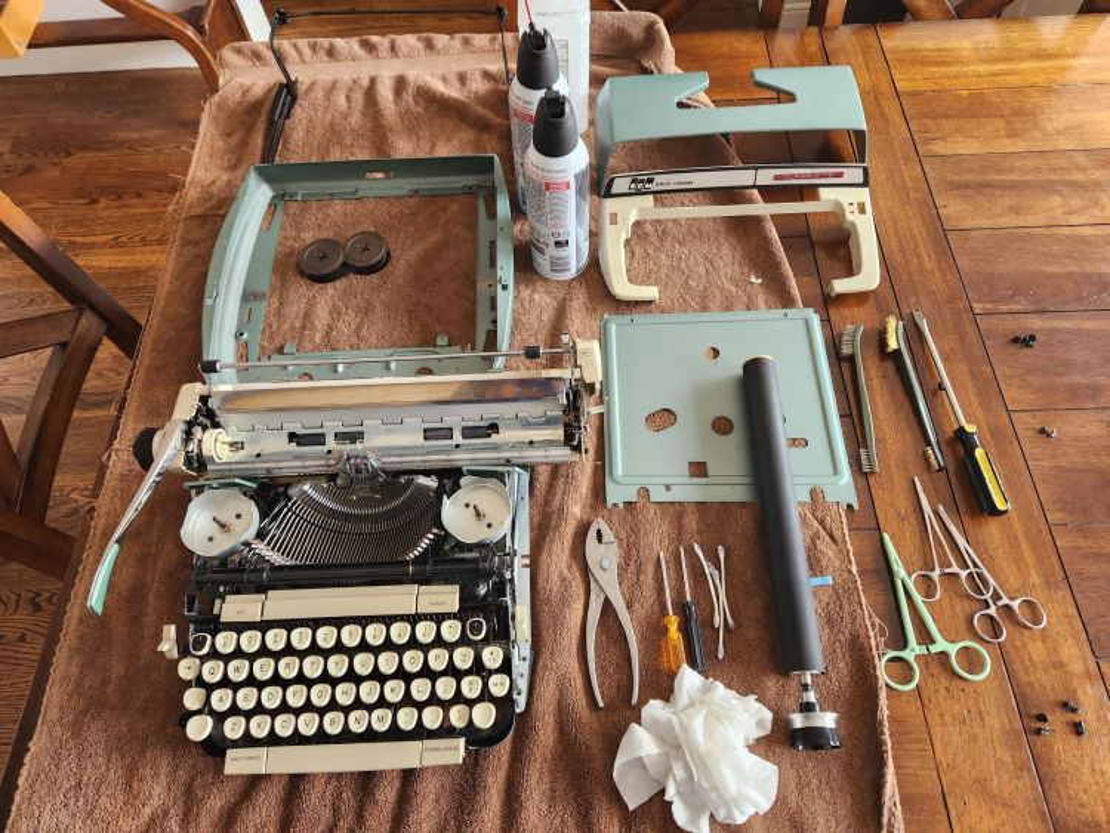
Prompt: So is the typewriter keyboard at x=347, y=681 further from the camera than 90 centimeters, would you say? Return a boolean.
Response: False

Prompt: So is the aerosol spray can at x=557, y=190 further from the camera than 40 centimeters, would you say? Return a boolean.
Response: True

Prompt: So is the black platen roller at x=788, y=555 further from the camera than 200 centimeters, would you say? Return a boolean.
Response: False

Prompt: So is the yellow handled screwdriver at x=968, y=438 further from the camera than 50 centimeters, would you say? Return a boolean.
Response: True

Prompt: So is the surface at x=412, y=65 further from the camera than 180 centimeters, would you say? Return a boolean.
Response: False

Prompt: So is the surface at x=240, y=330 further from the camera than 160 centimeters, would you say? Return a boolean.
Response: False

